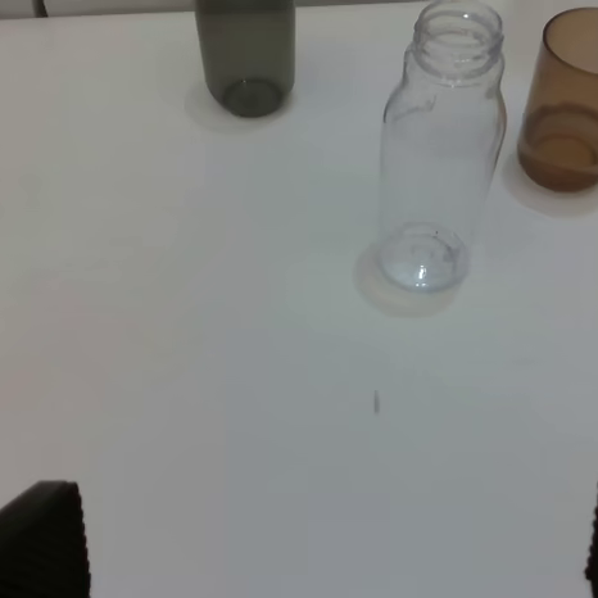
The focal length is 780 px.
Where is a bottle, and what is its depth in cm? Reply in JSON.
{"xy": [445, 118], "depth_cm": 35.7}
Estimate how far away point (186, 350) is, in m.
0.418
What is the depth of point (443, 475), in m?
0.375
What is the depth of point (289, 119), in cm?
54.6
